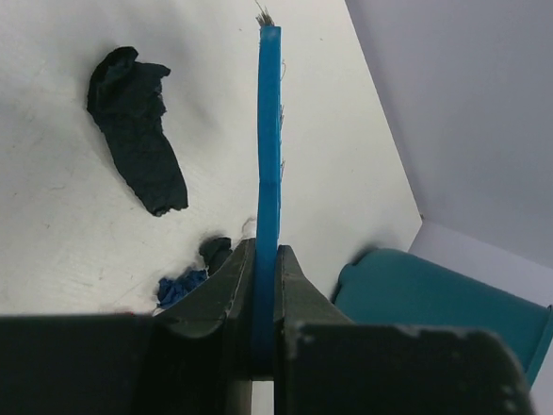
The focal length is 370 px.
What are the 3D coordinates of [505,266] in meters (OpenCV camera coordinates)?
(0.491, 0.126, 0.782)

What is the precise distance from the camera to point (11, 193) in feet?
0.656

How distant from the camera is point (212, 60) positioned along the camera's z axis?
0.873 ft

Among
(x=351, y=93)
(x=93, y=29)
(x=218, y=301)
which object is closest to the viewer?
(x=218, y=301)

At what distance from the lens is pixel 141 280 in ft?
0.953

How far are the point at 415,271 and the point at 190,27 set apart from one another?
46.3cm

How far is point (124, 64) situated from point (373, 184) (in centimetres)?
43.7

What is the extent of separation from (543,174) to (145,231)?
1.542ft

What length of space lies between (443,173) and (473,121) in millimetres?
186

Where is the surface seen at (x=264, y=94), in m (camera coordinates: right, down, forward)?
(-0.004, -0.040, 0.132)

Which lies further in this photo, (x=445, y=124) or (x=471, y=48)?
(x=445, y=124)

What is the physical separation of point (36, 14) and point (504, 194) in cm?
60.4

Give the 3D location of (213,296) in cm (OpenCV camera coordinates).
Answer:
(-1.5, 2.2, 9.1)

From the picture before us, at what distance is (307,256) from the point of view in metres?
0.486

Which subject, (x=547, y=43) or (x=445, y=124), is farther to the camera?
(x=445, y=124)

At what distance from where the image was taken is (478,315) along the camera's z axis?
0.477m

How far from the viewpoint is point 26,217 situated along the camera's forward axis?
21.0 cm

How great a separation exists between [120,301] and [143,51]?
7.08 inches

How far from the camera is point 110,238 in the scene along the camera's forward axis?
0.841 ft

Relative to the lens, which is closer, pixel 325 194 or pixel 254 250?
pixel 254 250

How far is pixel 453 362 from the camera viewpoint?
3.3cm

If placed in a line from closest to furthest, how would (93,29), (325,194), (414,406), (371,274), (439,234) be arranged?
(414,406) → (93,29) → (325,194) → (371,274) → (439,234)

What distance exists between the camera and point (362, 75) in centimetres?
42.7
